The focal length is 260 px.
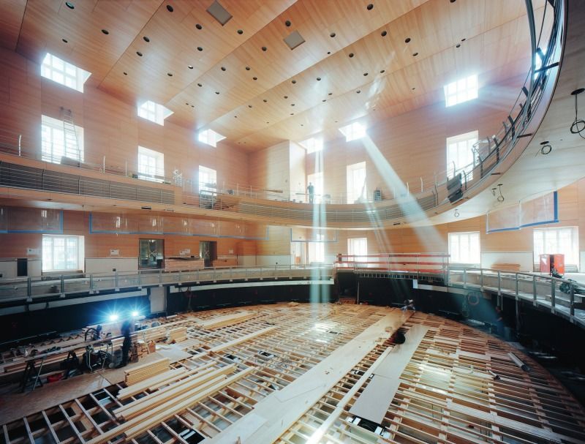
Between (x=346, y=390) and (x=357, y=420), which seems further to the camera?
(x=346, y=390)

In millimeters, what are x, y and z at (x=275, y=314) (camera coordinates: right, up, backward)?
(-792, -4282, -11836)

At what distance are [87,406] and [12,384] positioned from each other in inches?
89.2

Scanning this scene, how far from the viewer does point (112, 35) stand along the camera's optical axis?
11.5m

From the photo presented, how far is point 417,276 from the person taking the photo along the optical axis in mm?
12219

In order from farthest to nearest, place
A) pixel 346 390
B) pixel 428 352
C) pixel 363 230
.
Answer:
pixel 363 230
pixel 428 352
pixel 346 390

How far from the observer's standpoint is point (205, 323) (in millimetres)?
10172

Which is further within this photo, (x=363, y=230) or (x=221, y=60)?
(x=363, y=230)

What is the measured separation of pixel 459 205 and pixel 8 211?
19.3 meters

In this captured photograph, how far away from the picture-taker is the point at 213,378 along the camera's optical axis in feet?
18.9

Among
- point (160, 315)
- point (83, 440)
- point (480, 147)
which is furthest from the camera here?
point (480, 147)

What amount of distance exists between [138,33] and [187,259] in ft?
39.8

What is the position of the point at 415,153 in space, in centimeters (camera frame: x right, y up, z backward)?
(859, 474, -1791)

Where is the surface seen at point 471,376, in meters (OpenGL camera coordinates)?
(4.03, -3.48, -5.79)

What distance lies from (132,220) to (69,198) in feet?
10.4

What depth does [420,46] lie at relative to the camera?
12.6m

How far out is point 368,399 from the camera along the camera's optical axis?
489 cm

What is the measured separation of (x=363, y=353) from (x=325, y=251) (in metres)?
14.5

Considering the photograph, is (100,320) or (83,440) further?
(100,320)

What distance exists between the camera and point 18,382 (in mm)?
5980

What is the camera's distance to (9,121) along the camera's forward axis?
11.8 m

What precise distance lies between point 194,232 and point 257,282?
515 centimetres

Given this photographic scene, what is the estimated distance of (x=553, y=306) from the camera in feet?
17.8
